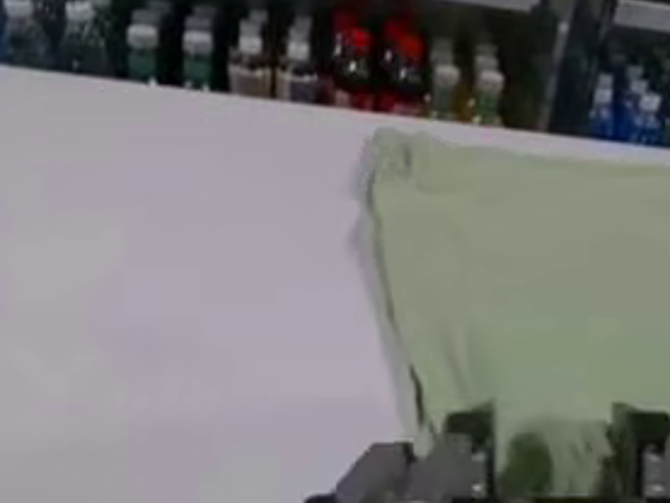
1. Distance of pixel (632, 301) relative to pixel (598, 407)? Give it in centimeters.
~7.9 centimeters
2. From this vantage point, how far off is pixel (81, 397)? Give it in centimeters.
~28.3 centimeters
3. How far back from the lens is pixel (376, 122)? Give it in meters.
~0.475 meters
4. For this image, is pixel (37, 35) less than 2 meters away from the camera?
yes
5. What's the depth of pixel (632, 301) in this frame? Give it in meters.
~0.350 meters
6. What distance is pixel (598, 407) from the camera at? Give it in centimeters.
~29.1 centimeters
